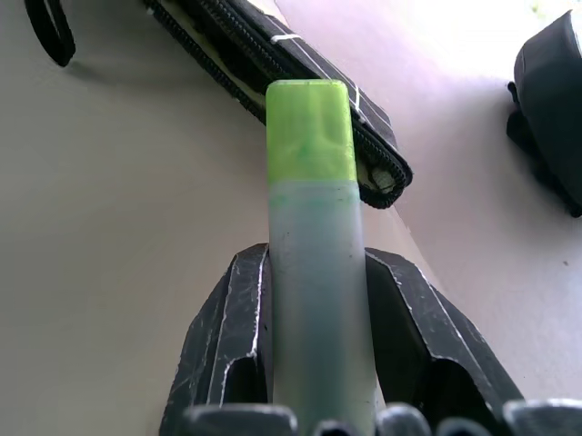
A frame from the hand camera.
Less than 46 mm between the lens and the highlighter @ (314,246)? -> No
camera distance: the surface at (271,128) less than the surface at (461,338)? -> No
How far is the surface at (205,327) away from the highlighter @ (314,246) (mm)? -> 32
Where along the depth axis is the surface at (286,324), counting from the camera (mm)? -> 80
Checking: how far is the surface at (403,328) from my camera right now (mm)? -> 65
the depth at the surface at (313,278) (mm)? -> 81
